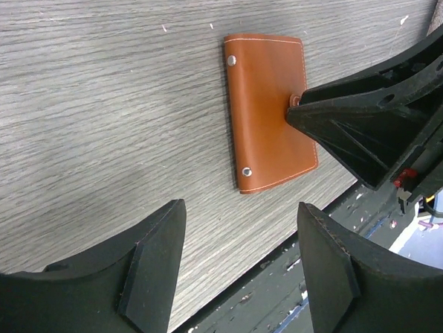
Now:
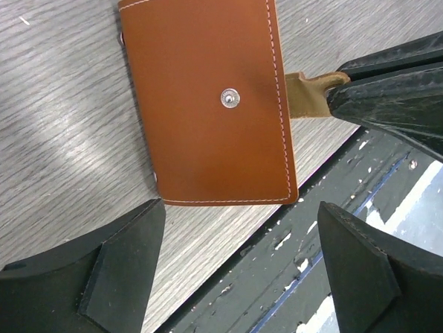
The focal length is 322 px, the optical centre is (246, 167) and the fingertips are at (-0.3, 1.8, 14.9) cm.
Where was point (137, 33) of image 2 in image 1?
[244, 60]
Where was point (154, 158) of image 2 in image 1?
[238, 152]
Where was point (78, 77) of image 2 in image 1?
[185, 78]
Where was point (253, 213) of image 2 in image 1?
[277, 230]
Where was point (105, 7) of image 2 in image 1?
[214, 35]
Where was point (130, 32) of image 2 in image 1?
[239, 57]
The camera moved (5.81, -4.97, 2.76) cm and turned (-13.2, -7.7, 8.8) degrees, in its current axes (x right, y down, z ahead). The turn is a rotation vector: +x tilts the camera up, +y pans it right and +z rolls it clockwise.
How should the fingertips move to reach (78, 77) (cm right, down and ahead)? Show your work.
Same point in image 1: (185, 78)
Lens distortion: small
Corrected for the turn = (185, 78) rotated by (13.2, 7.7, -8.8) degrees = (206, 2)
Disparity in x = 206 - 78 = 128 px
Pixels from centre = 206 - 246 = -40 px
Depth = (focal length · move right - pixels from centre · move ahead) / disparity = (322 · 5.81 - (-40) · 2.76) / 128 = (1870.82 - (-110.4)) / 128 = 1981.22 / 128 = 15.5 cm
Right of the camera = (x - centre x) · depth / focal length = (78 - 246) · 15.5 / 322 = -8.1 cm
Down from the camera = (y - centre y) · depth / focal length = (77 - 167) · 15.5 / 322 = -4.3 cm
From the fingertips = (right, down, depth) - fingertips = (-8.1, -4.3, 15.5) - (-0.3, 1.8, 14.9) = (-7.8, -6.1, 0.6) cm
Between the fingers? no
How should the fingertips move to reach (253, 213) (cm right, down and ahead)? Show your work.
Same point in image 1: (277, 230)
Lens distortion: small
Corrected for the turn = (277, 230) rotated by (13.2, 7.7, -8.8) degrees = (324, 147)
Disparity in x = 324 - 253 = 71 px
Pixels from centre = 324 - 246 = 78 px
Depth = (focal length · move right - pixels from centre · move ahead) / disparity = (322 · 5.81 - 78 · 2.76) / 71 = (1870.82 - 215.28) / 71 = 1655.54 / 71 = 23.3 cm
Right of the camera = (x - centre x) · depth / focal length = (253 - 246) · 23.3 / 322 = 0.5 cm
Down from the camera = (y - centre y) · depth / focal length = (213 - 167) · 23.3 / 322 = 3.3 cm
From the fingertips = (right, down, depth) - fingertips = (0.5, 3.3, 23.3) - (-0.3, 1.8, 14.9) = (0.8, 1.5, 8.4) cm
Between the fingers? no
